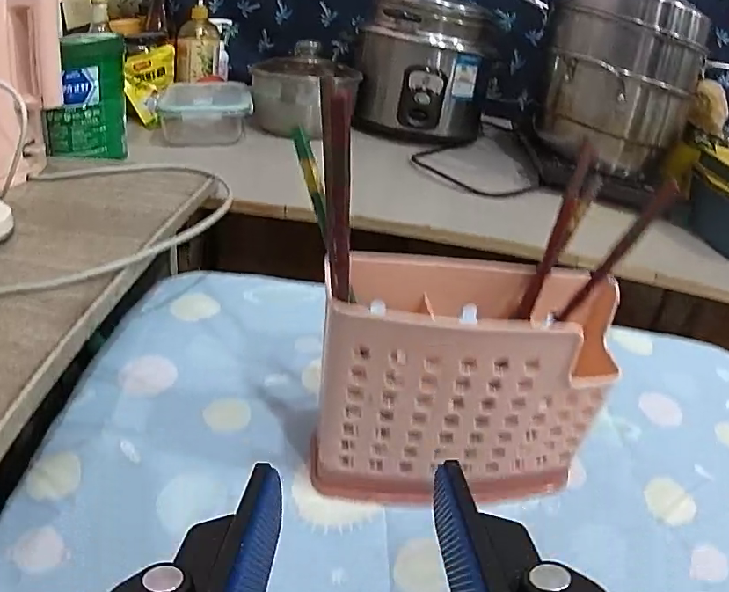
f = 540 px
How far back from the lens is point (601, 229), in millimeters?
719 millimeters
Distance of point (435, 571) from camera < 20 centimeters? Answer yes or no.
no
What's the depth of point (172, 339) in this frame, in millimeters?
450 millimeters
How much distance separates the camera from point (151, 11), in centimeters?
90.2 centimeters
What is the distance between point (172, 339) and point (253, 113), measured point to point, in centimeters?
53.2 centimeters
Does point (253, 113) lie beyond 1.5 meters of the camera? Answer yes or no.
no
